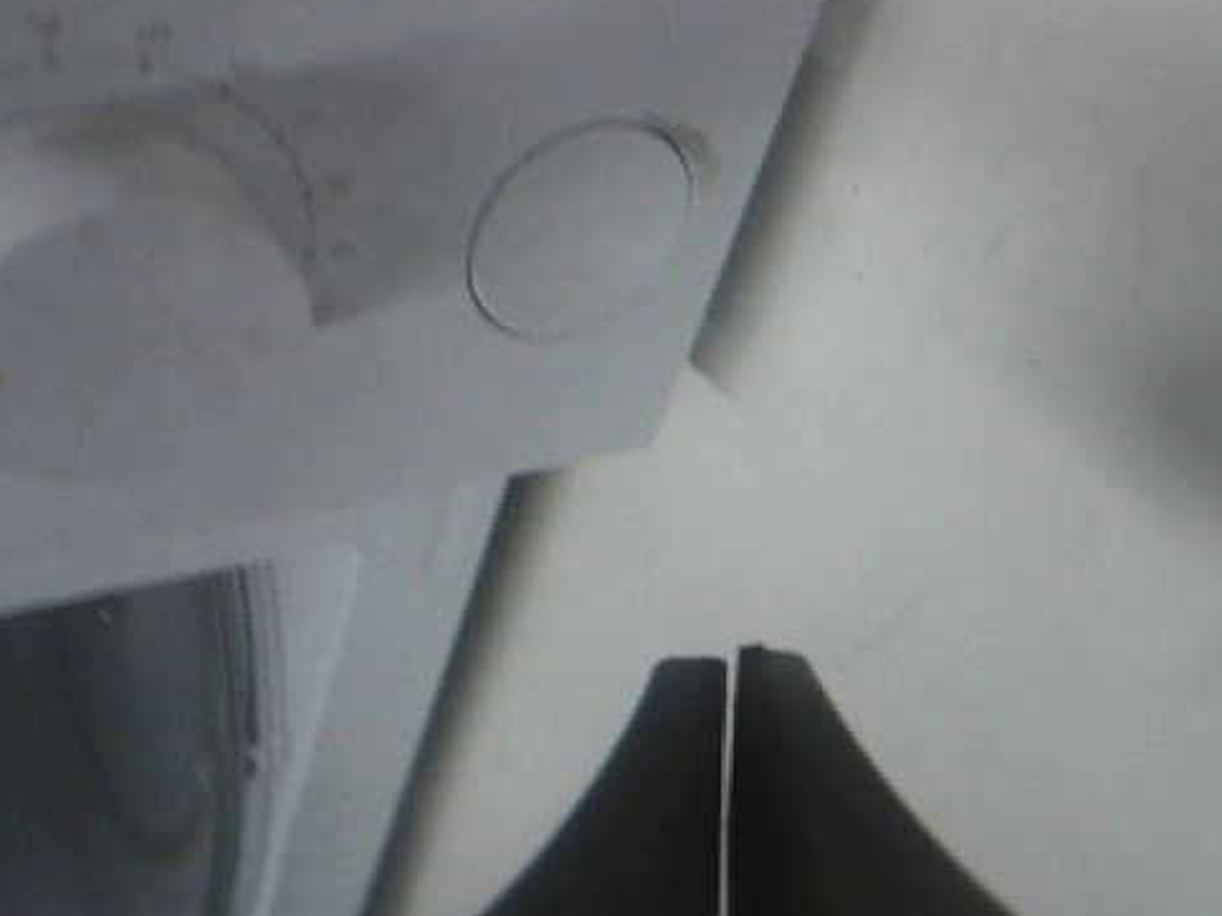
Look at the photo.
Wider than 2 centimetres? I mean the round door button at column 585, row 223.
yep
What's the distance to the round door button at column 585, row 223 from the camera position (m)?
~0.173 metres
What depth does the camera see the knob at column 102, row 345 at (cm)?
~12.5 centimetres
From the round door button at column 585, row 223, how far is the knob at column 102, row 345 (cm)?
~6.7 centimetres
